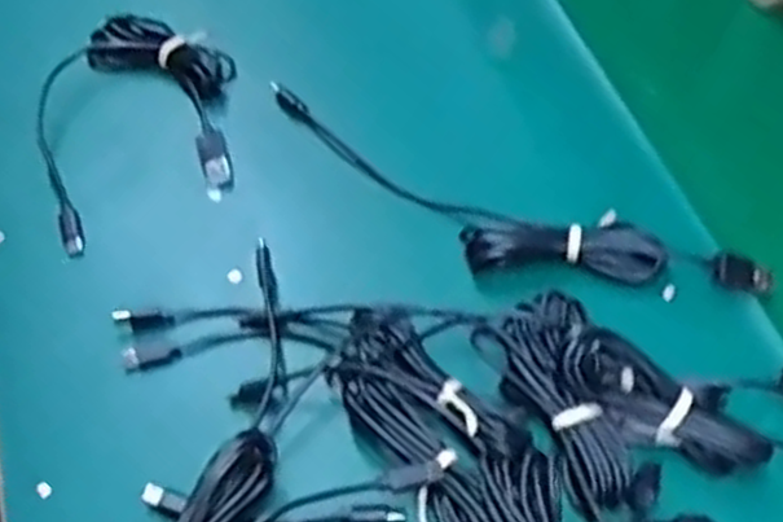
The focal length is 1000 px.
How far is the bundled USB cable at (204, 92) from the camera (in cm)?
52.7
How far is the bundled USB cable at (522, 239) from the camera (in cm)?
48.4
